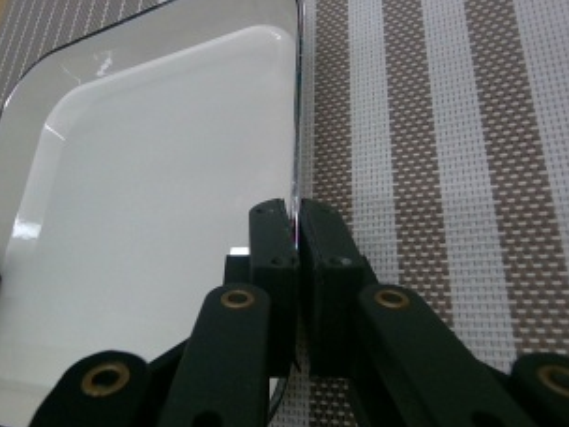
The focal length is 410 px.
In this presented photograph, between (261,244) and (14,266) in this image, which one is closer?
(261,244)

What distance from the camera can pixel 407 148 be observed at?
112 millimetres

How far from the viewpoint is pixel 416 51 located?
4.73 inches

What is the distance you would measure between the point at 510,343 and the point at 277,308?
5.1 cm

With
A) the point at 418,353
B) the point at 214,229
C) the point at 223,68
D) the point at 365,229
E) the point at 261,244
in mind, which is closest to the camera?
the point at 418,353

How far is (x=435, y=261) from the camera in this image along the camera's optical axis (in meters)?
0.099

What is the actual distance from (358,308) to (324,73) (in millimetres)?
88

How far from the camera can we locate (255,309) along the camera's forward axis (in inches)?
2.51

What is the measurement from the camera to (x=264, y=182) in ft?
0.392

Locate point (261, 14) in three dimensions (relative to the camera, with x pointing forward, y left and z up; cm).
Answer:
(14.6, 0.9, 7.2)

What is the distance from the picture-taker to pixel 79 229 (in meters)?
0.157

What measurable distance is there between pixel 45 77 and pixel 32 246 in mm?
79

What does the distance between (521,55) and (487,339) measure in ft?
0.236

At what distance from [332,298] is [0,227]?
0.166 m

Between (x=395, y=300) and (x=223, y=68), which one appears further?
(x=223, y=68)

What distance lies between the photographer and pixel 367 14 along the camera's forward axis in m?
0.132

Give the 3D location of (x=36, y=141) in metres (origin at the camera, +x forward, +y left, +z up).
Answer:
(0.186, 0.119, 0.035)

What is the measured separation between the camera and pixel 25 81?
0.584 ft

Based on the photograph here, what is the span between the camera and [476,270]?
95 millimetres

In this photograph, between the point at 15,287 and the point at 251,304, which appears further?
the point at 15,287

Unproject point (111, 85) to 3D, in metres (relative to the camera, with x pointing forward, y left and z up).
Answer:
(0.180, 0.079, 0.059)

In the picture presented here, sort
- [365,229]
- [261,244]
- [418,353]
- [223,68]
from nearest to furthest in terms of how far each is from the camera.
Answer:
[418,353] < [261,244] < [365,229] < [223,68]

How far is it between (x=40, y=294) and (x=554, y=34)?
18.8cm
